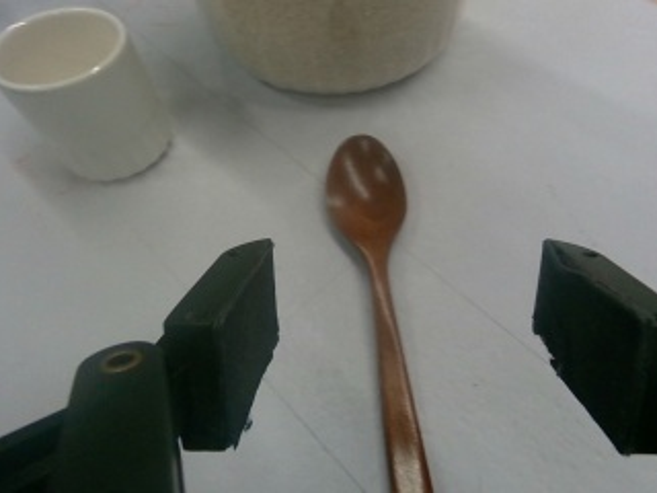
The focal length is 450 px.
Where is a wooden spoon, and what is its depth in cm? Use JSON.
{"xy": [366, 196], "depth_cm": 22.5}
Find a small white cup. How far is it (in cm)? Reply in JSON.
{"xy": [64, 66], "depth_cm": 23.8}
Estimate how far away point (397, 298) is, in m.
0.216
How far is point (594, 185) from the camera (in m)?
0.250
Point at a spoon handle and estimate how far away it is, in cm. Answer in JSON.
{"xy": [405, 450], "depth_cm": 17.8}
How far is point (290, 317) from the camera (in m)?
0.211
